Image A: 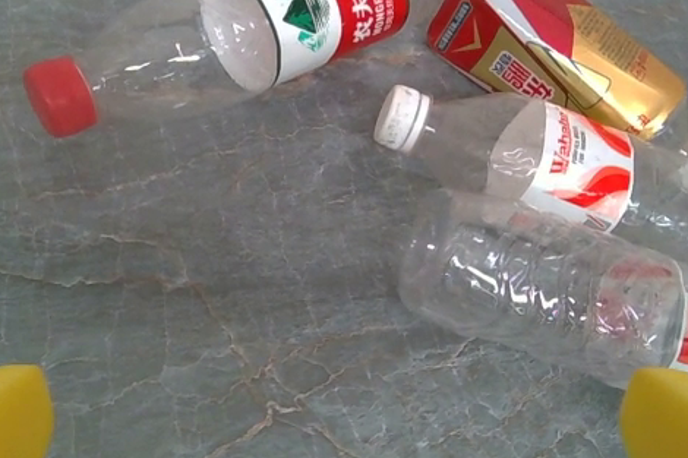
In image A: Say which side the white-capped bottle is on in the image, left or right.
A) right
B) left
A
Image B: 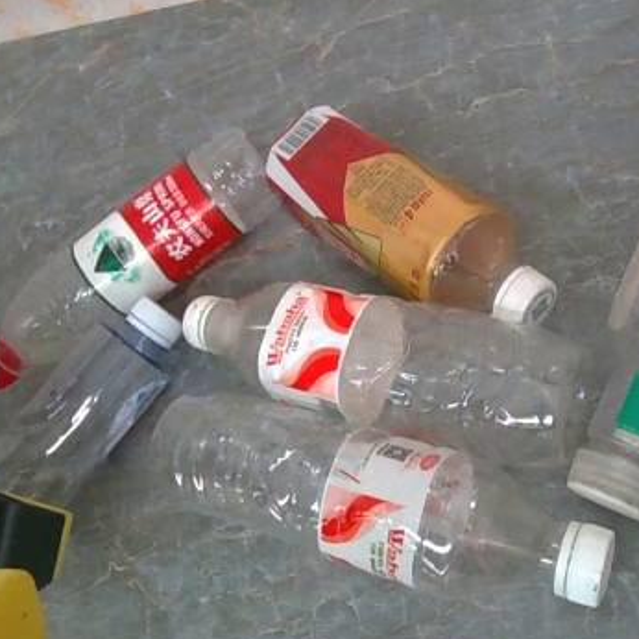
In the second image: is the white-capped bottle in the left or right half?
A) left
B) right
B
